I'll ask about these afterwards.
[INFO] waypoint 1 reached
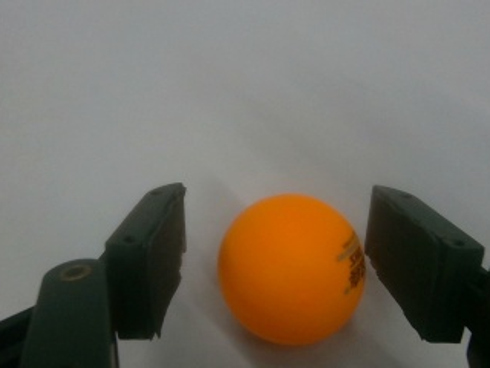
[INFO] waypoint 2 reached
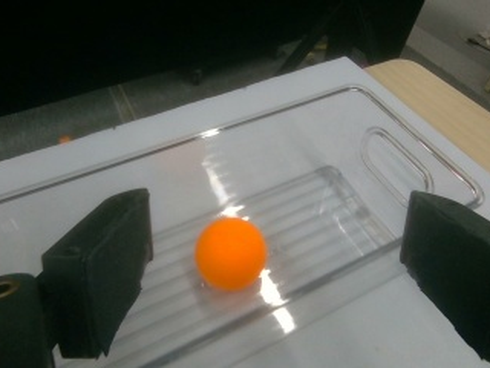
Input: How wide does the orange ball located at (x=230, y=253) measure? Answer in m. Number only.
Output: 0.039
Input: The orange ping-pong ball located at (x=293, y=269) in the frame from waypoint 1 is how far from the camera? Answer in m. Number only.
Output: 0.082
